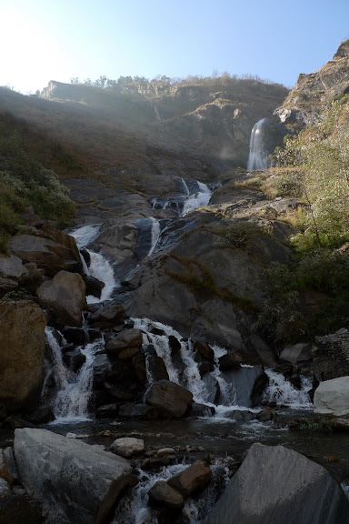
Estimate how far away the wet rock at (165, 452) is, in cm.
691.4
